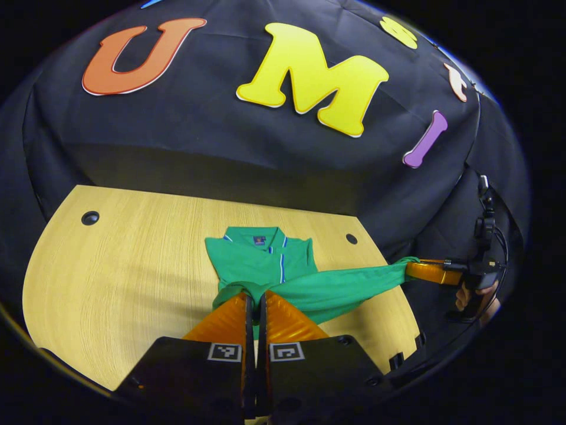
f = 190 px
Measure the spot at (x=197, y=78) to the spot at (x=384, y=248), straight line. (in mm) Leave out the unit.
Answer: 1118
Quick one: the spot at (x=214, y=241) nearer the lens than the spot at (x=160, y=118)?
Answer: No.
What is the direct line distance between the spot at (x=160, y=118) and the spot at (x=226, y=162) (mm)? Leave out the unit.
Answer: 220
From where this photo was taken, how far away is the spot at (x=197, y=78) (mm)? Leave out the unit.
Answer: 280
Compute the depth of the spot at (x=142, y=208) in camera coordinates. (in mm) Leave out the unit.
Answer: 437
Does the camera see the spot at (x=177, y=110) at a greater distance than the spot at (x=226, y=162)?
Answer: No.
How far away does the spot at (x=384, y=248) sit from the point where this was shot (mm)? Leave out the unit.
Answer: 918
